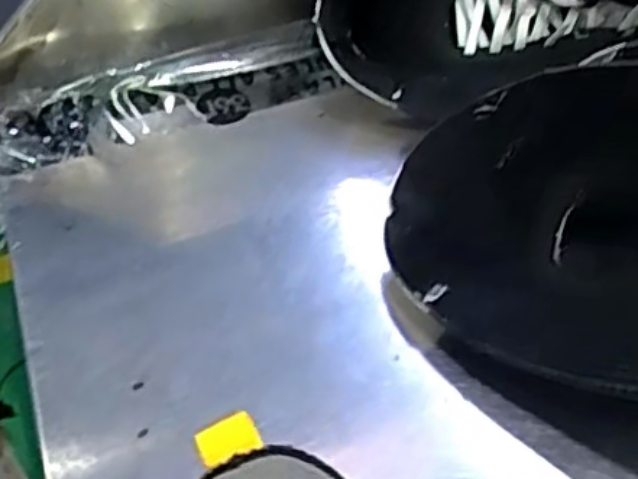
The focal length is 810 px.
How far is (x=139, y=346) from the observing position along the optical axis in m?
0.381

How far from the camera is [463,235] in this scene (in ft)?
1.287

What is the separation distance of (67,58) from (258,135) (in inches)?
5.19

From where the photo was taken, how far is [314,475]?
225 millimetres

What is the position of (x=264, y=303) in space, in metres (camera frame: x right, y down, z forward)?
(-0.027, 0.031, 0.404)

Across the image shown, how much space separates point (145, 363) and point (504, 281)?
167mm

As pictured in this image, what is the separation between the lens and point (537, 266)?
37.6 centimetres

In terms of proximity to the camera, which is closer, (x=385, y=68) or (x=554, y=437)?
(x=554, y=437)

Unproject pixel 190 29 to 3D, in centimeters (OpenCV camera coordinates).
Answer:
(-8.8, -14.4, 55.7)

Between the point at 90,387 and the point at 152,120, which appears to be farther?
the point at 152,120

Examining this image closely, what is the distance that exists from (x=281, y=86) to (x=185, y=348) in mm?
223

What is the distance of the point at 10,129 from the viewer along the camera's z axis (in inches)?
20.80

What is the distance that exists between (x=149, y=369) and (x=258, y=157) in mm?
170

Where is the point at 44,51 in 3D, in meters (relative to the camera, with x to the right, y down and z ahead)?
(-0.173, -0.119, 0.518)

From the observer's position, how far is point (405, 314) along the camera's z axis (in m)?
0.372

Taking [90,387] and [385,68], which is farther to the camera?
[385,68]

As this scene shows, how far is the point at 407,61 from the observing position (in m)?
0.515

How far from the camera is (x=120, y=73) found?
1.771 feet

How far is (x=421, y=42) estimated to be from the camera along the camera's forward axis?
1.707 feet

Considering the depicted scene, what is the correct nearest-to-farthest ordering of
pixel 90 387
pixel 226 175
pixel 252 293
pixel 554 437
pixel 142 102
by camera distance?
pixel 554 437, pixel 90 387, pixel 252 293, pixel 226 175, pixel 142 102

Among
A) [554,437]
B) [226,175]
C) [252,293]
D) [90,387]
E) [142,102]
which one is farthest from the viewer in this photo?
[142,102]

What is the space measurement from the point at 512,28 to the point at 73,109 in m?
0.284

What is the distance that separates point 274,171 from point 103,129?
4.26 inches
